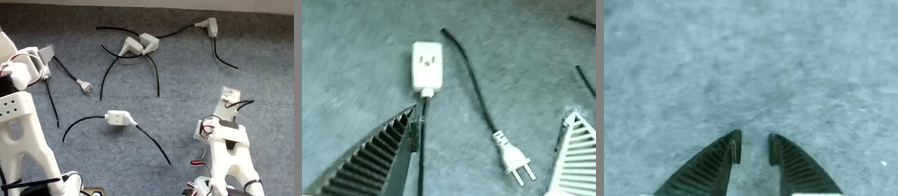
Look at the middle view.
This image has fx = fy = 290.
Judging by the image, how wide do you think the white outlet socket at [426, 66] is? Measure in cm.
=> ~3.0 cm.
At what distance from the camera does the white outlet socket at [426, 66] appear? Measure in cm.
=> ~28.5 cm.
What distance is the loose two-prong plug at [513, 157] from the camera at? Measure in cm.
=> ~26.9 cm.
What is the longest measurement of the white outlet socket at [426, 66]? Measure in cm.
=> ~5.3 cm.
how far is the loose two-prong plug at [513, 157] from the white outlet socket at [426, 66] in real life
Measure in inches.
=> ~4.6 in.
